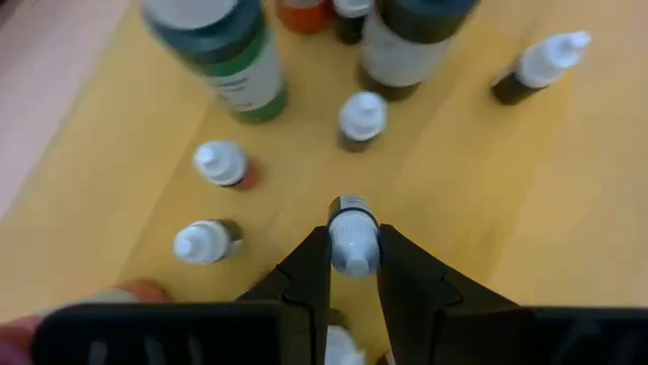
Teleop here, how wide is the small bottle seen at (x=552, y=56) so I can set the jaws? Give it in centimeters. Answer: about 1.7 centimeters
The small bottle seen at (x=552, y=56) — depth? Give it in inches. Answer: about 5.0 inches
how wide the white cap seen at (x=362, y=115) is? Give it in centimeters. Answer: about 1.9 centimeters
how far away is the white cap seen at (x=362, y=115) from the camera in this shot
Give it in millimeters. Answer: about 125 millimeters
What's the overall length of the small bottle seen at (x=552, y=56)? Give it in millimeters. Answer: about 46 millimeters
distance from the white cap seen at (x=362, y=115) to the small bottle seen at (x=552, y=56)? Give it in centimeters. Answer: about 7.8 centimeters
